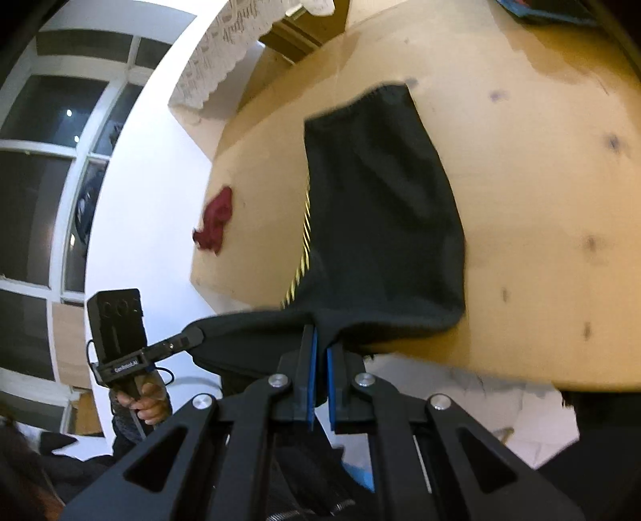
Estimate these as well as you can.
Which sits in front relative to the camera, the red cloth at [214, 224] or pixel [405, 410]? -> pixel [405, 410]
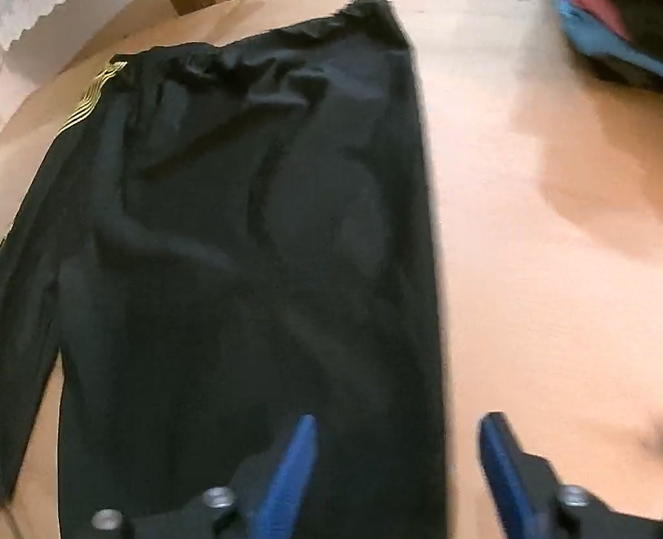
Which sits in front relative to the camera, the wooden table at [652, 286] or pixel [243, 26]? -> the wooden table at [652, 286]
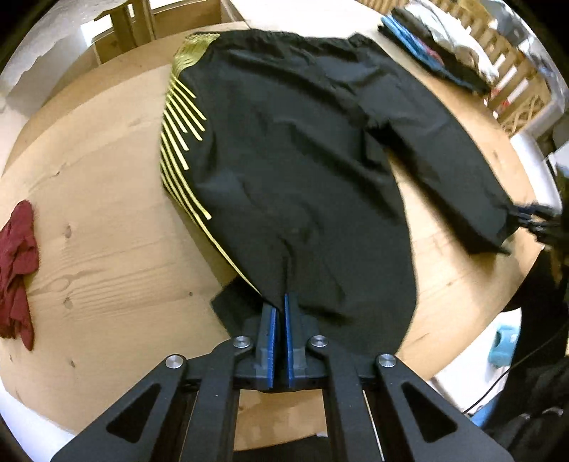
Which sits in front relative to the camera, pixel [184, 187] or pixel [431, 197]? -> pixel [184, 187]
